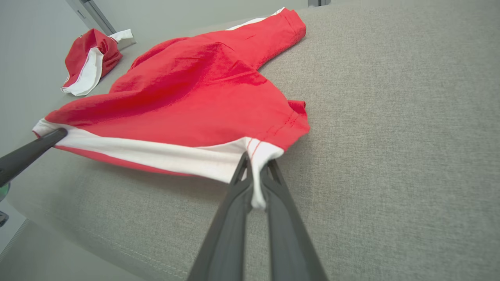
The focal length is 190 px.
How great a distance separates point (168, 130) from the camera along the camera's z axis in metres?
0.19

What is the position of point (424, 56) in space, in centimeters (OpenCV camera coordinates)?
(19.3, -9.3, 20.6)

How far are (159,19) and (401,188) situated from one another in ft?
3.55

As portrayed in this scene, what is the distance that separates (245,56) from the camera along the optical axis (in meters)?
0.25

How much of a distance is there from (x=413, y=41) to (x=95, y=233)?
446 mm

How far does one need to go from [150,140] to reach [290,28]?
242mm

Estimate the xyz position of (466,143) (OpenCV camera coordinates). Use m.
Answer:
(0.173, 0.003, 0.146)

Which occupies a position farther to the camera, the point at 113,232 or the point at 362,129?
the point at 113,232

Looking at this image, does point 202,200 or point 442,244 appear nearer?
point 442,244

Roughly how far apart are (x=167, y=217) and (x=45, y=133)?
17.7 centimetres

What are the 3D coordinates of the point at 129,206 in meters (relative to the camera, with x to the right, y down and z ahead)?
(-0.137, 0.076, 0.218)

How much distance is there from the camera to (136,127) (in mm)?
208

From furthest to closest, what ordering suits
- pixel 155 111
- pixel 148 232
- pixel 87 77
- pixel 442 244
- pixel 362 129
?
1. pixel 87 77
2. pixel 155 111
3. pixel 148 232
4. pixel 362 129
5. pixel 442 244

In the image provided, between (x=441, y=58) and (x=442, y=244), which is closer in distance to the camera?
(x=442, y=244)

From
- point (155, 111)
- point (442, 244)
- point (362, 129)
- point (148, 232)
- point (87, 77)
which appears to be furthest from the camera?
point (87, 77)

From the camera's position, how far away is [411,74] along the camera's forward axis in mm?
196

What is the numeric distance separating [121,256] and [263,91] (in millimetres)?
238

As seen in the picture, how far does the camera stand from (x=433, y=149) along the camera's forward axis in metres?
0.15

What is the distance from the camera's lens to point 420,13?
259 mm

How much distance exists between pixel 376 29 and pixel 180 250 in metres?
0.36

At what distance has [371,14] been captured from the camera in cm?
28.4

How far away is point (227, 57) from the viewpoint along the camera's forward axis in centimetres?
23.5

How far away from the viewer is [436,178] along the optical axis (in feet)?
0.46
